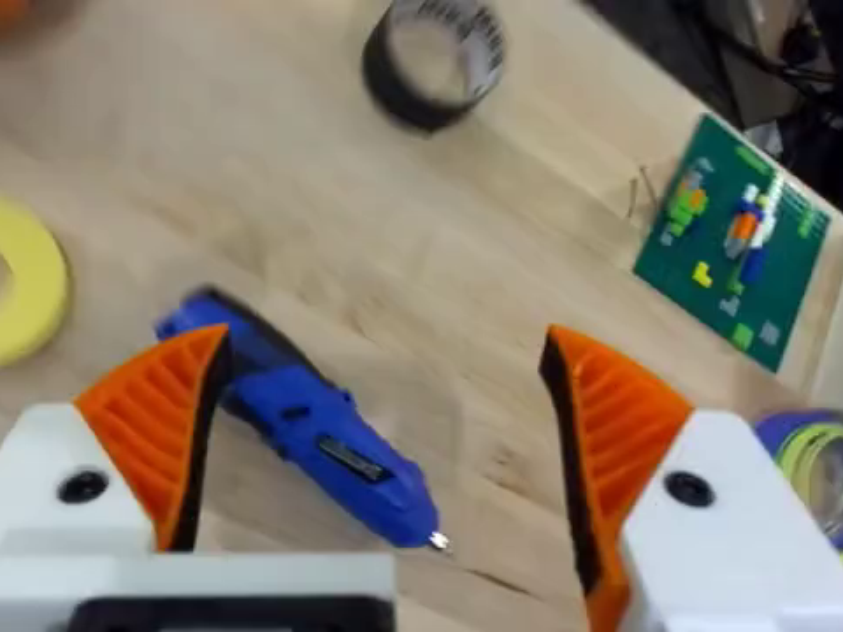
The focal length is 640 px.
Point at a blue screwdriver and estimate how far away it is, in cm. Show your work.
Position in the image: (301, 411)
Edges: (181, 304), (447, 547)
Span in pixels = √((447 − 181)² + (547 − 304)²) = 360 px
Actual span ≈ 23.0 cm
Distance = focal length × actual span / span in pixels = 640 × 23.0 / 360 = 40.9 cm
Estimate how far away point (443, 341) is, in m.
0.450
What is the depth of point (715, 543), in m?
0.108
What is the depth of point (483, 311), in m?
0.462
